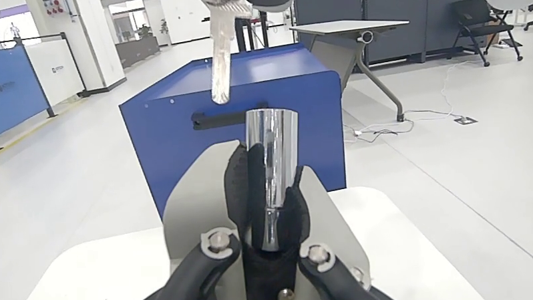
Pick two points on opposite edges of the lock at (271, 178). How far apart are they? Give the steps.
True size ~ 5.2 cm
Endpoints: (271, 108), (271, 250)
Size in pixels = 250 - 108 = 142 px
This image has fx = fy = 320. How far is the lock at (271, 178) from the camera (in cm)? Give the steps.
Depth = focal length * true size / size in pixels = 320 * 5.2 / 142 = 11.7 cm
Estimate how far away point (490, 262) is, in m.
1.21
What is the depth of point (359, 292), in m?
0.08
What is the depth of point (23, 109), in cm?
418.1
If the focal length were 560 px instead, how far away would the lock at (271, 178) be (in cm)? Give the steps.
Depth = focal length * true size / size in pixels = 560 * 5.2 / 142 = 20.5 cm
